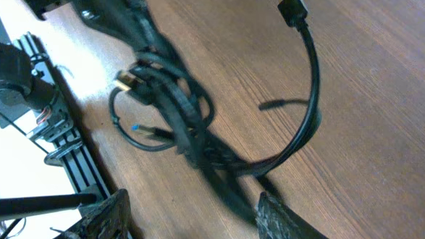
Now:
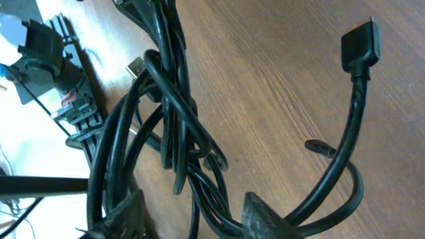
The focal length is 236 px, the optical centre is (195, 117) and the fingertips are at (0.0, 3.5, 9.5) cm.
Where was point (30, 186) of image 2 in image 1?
[11, 207]
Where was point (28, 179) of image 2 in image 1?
[9, 200]
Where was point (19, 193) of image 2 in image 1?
out of view
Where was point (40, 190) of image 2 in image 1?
[21, 211]
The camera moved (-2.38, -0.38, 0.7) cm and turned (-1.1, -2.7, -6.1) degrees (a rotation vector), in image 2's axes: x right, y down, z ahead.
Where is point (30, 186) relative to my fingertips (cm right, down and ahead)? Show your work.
Same point in image 1: (11, 207)
Lens distortion: small
With the camera's turn undone = (11, 207) rotated by (1.1, 2.7, 6.1) degrees = (21, 180)
Parallax in x = 21 - 30 = -9 px, too small to triangulate
Estimated depth ~ 26.8 cm
Right of the camera ~ -19.0 cm
Down from the camera ~ 8.0 cm
From the fingertips = (right, down, depth) - fingertips = (-19.0, 8.0, 26.8) - (0.0, 3.5, 9.5) = (-19.0, 4.5, 17.3) cm
Between the fingers? no
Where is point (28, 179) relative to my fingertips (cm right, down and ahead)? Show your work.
Same point in image 1: (9, 200)
Lens distortion: small
With the camera's turn undone = (9, 200) rotated by (1.1, 2.7, 6.1) degrees = (20, 173)
Parallax in x = 20 - 28 = -8 px, too small to triangulate
Estimated depth ~ 26.9 cm
Right of the camera ~ -19.3 cm
Down from the camera ~ 7.2 cm
From the fingertips = (right, down, depth) - fingertips = (-19.3, 7.2, 26.9) - (0.0, 3.5, 9.5) = (-19.3, 3.7, 17.4) cm
Between the fingers? no
